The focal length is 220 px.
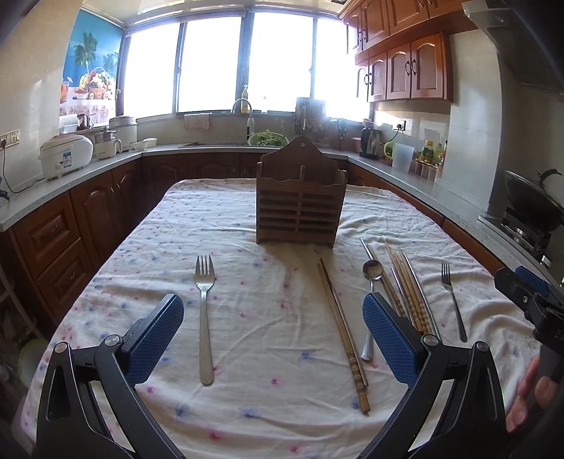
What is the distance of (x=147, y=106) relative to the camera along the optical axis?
1.710 m

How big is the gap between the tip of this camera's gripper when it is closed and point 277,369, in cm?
10.9

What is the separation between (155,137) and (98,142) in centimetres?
71.6

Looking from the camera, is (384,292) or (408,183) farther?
(408,183)

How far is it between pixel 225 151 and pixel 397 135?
1.420 metres

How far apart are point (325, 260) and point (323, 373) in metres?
0.200

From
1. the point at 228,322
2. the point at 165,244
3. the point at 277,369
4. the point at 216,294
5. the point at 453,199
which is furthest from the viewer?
the point at 453,199

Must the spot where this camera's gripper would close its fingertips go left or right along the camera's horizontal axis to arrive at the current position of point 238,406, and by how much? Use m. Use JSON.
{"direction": "left", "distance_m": 0.028}

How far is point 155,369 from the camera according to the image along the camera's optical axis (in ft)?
0.519

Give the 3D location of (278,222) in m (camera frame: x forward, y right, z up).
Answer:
(0.369, 0.012, 0.016)

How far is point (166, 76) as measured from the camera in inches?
62.57

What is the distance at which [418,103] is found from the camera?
3.144 feet

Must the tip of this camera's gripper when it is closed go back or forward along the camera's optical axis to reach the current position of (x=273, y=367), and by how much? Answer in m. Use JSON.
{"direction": "forward", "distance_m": 0.051}

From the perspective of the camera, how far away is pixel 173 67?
5.098 feet

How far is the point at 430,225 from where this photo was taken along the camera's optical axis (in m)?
0.509

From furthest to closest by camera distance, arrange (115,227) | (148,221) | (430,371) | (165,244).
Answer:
(115,227) > (148,221) > (165,244) > (430,371)

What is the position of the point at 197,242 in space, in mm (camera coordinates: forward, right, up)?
(374, -131, -18)

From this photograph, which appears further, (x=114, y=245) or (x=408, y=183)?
(x=114, y=245)

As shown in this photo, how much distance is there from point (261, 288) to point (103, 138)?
1.547 metres

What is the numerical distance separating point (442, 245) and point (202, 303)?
53.0 centimetres

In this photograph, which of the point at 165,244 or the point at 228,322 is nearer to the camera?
the point at 228,322

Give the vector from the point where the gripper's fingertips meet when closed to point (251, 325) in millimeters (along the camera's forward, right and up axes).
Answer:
(96, -21, -70)

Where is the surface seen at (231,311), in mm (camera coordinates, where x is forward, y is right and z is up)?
(242, -47, -94)

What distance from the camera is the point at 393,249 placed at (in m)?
0.392

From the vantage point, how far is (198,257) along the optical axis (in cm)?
31.1

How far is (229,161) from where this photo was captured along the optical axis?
134.5 centimetres

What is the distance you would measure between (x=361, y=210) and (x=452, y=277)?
0.316 meters
